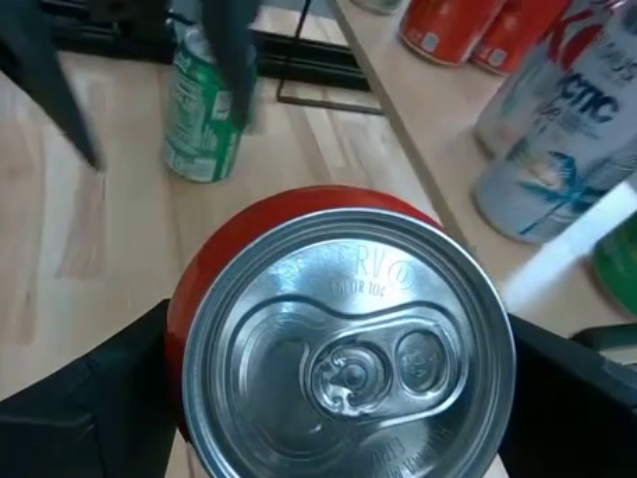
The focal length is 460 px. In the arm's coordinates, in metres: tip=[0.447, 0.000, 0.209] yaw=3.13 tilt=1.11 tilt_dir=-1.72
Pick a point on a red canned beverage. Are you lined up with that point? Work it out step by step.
Red canned beverage: pixel (340, 350)
Where the gripper would land if lowered vertically: (340, 322)
Gap right in the image: about -0.010 m
Gap up in the image: about -0.021 m
Image right, in the arm's axes = (cos(yaw), sin(yaw)) = (cos(3.13), sin(3.13)) = (-1.000, 0.012)
Image up, in the arm's axes = (-sin(yaw), cos(yaw)) = (-0.012, -1.000)
Move = gap right * image right + gap up * image up = -0.010 * (-1.000, 0.012) + (-0.021) * (-0.012, -1.000) = (0.010, 0.021) m
Target = tip + move = (0.447, 0.000) + (0.010, 0.021) = (0.457, 0.021) m
Distance to move = sqrt(0.010^2 + 0.021^2) = 0.023 m
Lined up (within 0.02 m)? 0.023 >= 0.02, so no
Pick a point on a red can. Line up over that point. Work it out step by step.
Red can: pixel (445, 25)
Where the gripper would land if lowered vertically: (340, 322)
Gap right in the image: about 0.112 m
Gap up in the image: about 0.298 m
Image right, in the arm's axes = (cos(yaw), sin(yaw)) = (cos(3.13), sin(3.13)) = (-1.000, 0.012)
Image up, in the arm's axes = (-sin(yaw), cos(yaw)) = (-0.012, -1.000)
Move = gap right * image right + gap up * image up = 0.112 * (-1.000, 0.012) + 0.298 * (-0.012, -1.000) = (-0.116, -0.297) m
Target = tip + move = (0.447, 0.000) + (-0.116, -0.297) = (0.331, -0.297) m
Distance to move = sqrt((-0.116)^2 + (-0.297)^2) = 0.319 m
Lined up before the move (within 0.02 m)? 0.319 >= 0.02, so no
